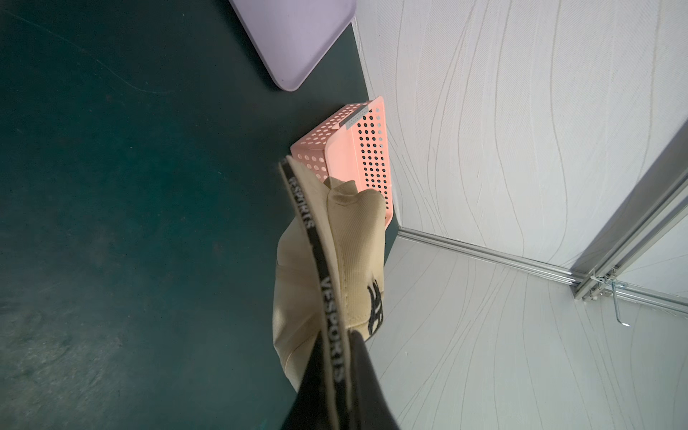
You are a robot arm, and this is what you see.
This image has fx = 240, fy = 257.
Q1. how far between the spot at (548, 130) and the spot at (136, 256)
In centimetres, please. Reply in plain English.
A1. It's about 68.7 centimetres.

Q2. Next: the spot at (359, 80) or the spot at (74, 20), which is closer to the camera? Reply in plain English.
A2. Looks like the spot at (74, 20).

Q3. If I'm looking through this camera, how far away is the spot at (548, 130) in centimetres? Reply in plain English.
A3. About 47.5 centimetres from the camera.

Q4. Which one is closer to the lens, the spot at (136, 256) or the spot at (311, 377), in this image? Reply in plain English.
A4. The spot at (311, 377) sits closer.

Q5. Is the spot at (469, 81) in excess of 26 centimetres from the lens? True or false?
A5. True.

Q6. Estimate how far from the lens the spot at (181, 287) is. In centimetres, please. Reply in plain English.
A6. Looks like 29.2 centimetres.

